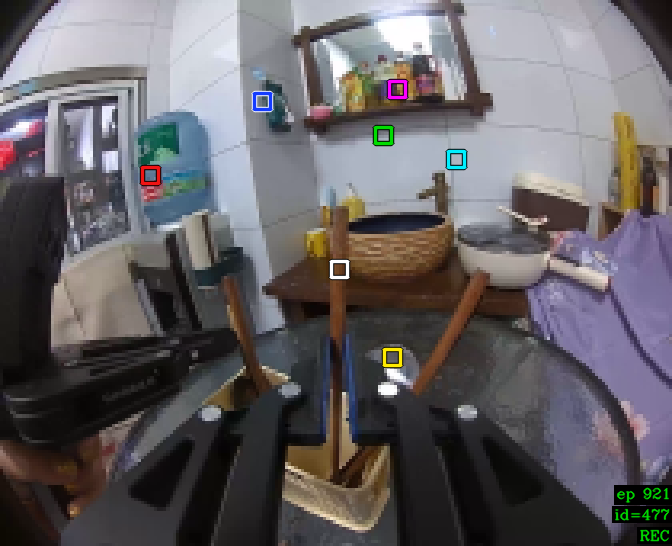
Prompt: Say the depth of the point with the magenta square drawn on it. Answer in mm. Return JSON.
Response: {"value_mm": 763}

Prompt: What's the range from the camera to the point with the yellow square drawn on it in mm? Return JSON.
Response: {"value_mm": 169}

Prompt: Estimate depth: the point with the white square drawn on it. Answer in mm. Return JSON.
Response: {"value_mm": 127}

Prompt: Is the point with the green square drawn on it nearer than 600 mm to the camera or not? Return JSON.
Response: {"value": false}

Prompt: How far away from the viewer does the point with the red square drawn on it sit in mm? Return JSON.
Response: {"value_mm": 659}

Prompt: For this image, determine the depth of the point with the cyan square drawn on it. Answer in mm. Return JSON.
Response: {"value_mm": 849}

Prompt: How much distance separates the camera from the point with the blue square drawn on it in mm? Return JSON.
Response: {"value_mm": 763}

